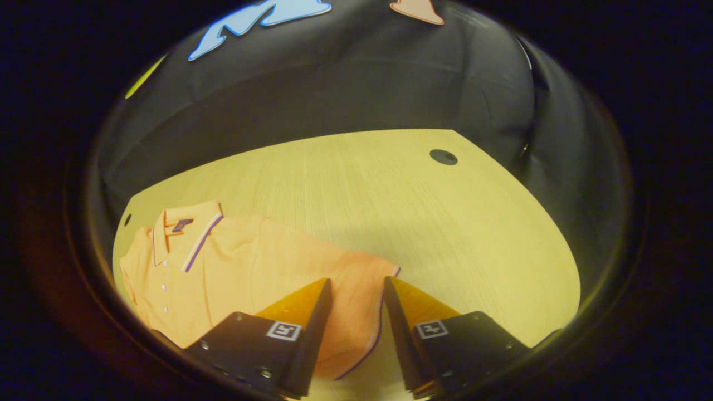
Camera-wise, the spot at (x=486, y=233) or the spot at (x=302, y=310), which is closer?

spot at (x=302, y=310)

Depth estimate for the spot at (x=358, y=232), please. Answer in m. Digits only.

0.173

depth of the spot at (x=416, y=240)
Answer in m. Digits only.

0.165

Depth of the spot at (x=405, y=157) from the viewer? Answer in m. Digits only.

0.266

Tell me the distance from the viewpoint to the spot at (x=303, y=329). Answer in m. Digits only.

0.065

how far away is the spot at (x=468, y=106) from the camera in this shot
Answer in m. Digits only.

0.314

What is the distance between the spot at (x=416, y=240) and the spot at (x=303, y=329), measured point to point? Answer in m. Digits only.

0.136

